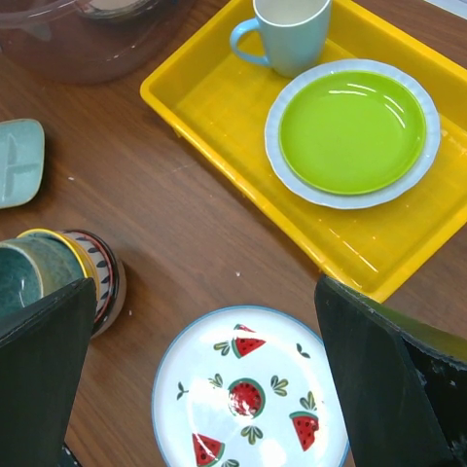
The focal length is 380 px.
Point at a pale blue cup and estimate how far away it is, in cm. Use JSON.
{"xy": [292, 26], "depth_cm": 39.4}
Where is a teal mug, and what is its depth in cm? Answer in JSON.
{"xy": [13, 272], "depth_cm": 38.9}
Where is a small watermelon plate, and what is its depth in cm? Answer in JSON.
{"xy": [244, 393], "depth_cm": 40.6}
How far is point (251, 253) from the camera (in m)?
0.45
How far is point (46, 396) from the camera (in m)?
0.10
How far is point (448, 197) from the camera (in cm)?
41.1
